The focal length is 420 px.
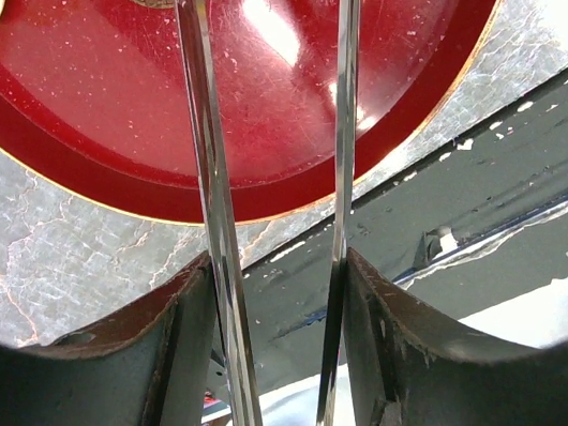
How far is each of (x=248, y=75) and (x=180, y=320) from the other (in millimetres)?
154

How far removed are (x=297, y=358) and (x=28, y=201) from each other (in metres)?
0.239

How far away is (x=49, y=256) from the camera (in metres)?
0.336

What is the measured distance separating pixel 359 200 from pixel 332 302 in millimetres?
124

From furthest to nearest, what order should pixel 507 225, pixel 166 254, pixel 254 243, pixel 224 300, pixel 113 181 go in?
pixel 166 254 > pixel 254 243 > pixel 113 181 > pixel 507 225 > pixel 224 300

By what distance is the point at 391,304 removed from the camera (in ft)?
0.309

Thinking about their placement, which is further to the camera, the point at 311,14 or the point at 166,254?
the point at 166,254

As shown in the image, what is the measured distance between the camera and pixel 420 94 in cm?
19.2

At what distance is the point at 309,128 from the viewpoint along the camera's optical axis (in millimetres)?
224

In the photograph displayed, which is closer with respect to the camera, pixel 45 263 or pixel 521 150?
pixel 521 150

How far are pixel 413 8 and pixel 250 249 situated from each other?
0.585ft

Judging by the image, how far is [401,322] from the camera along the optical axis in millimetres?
83

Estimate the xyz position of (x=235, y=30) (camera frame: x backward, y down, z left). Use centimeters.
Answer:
(-20.0, -8.8, 2.4)

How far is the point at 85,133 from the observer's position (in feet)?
0.827

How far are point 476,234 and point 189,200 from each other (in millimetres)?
173

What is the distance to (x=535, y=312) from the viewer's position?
27.3 cm

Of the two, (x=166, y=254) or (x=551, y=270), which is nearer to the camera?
(x=551, y=270)

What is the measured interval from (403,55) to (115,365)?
18.4 cm

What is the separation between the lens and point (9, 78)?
0.239 m

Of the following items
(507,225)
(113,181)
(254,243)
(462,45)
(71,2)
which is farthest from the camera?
(254,243)

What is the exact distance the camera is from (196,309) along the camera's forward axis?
0.106 meters

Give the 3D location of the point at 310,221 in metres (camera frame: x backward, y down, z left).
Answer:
(-0.267, 0.005, -0.017)

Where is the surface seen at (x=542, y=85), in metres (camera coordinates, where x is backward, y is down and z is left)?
(-0.194, -0.060, -0.121)
